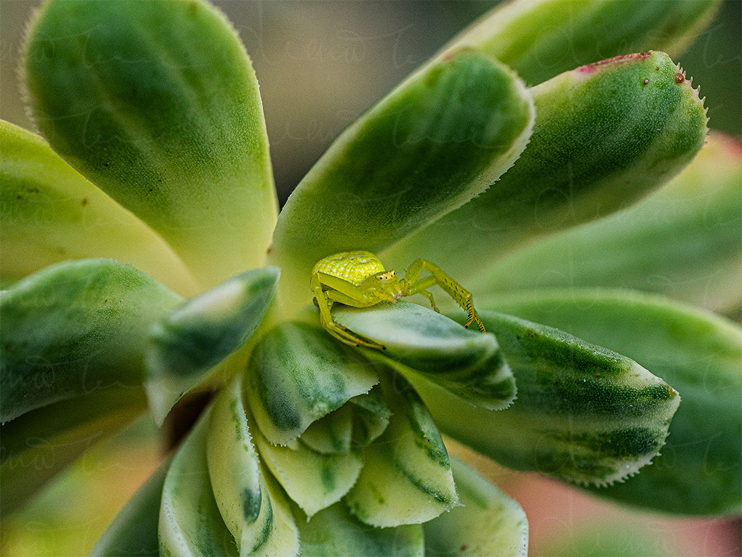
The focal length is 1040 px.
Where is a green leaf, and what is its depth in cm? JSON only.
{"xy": [575, 161], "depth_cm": 8.3}
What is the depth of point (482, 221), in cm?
8.7
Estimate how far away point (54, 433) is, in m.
0.086
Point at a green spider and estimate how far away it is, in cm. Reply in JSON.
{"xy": [377, 288], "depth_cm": 7.6}
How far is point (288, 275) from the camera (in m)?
0.083
